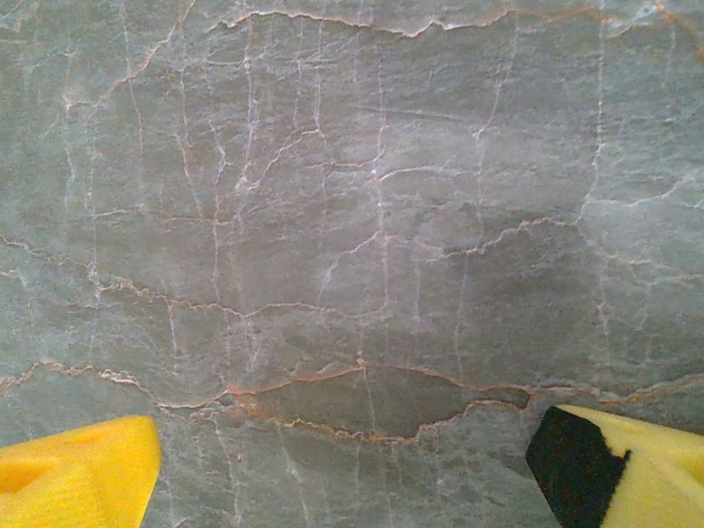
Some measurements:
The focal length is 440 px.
please estimate depth for the counter located at (354, 219)
[cm] Say it as you would aloud. Ten centimetres.
please estimate depth for pixel (293, 96)
[cm] Say it as you would aloud. Eleven centimetres.
please estimate depth for pixel (98, 332)
[cm] Say it as you would aloud. Thirteen centimetres.
please estimate depth for pixel (105, 200)
[cm] Say it as you would aloud. Thirteen centimetres.
please estimate depth for pixel (185, 226)
[cm] Say it as you would aloud. Twelve centimetres.
